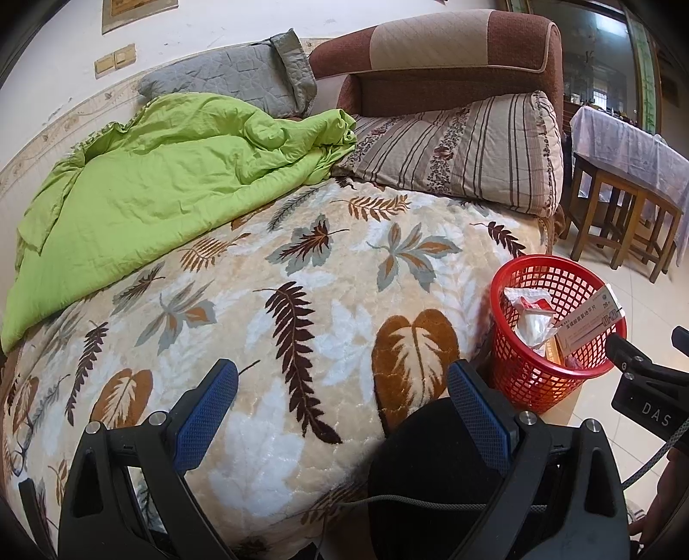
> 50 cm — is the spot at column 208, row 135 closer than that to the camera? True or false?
False
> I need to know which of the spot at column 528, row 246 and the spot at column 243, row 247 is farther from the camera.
The spot at column 243, row 247
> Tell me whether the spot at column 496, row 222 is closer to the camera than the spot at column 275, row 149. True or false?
True
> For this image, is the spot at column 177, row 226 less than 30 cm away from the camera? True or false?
False
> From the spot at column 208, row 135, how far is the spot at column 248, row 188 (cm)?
27.9 cm
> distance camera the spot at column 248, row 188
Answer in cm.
61.0 cm
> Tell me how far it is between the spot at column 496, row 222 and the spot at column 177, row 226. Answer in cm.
68.7 cm
